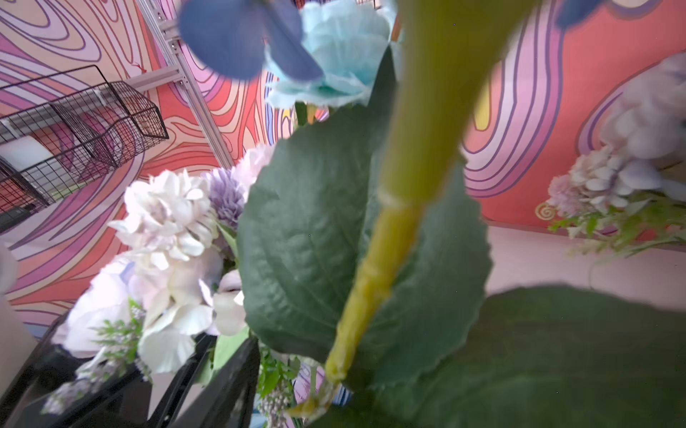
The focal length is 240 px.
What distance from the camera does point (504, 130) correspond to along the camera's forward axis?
0.43 m

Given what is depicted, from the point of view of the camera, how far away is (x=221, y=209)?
13.9 cm

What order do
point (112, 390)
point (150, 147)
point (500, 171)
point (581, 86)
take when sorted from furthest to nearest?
point (150, 147)
point (500, 171)
point (581, 86)
point (112, 390)

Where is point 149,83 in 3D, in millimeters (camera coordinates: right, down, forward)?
(-463, -313, 617)

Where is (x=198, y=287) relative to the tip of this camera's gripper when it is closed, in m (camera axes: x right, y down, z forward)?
(-0.065, -0.015, 0.028)

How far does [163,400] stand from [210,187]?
0.378ft

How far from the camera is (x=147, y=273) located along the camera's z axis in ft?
0.37

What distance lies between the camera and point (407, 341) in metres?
0.07

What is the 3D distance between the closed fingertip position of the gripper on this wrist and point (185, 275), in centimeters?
7.7

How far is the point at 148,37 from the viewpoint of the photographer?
2.028 ft

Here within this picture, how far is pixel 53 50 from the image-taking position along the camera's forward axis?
48.6 centimetres

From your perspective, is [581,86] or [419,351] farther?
[581,86]

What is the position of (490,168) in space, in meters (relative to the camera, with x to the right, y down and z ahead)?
(0.320, -0.084, 0.475)

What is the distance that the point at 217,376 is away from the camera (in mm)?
70

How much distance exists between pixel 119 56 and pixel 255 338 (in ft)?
2.58

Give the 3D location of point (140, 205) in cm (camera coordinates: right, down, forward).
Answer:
(-8.8, -0.3, 11.2)

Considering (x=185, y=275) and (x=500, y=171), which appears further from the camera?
(x=500, y=171)

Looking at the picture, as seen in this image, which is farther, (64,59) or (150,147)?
(150,147)

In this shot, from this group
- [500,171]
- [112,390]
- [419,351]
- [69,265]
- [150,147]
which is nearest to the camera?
[419,351]

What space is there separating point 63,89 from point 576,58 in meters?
0.92

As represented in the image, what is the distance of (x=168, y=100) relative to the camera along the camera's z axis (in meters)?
0.68

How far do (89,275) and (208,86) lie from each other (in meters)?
0.55

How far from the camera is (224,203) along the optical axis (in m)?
0.14

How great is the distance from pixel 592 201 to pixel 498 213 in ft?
1.28

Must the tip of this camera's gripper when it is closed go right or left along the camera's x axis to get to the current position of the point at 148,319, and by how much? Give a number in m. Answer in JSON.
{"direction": "left", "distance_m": 0.084}

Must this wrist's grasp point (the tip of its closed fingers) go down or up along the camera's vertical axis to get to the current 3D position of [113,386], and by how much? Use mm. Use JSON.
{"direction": "down", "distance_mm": 27}

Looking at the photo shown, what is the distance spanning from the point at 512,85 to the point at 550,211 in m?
0.29
